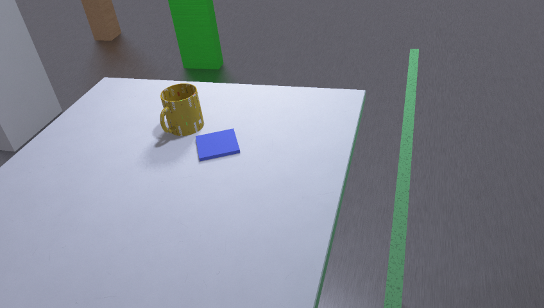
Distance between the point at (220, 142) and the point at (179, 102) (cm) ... 13
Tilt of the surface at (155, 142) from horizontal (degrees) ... 0
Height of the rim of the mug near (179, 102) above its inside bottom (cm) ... 9
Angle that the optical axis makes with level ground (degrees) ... 36
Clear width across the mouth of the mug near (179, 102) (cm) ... 8
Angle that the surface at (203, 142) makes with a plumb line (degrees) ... 90
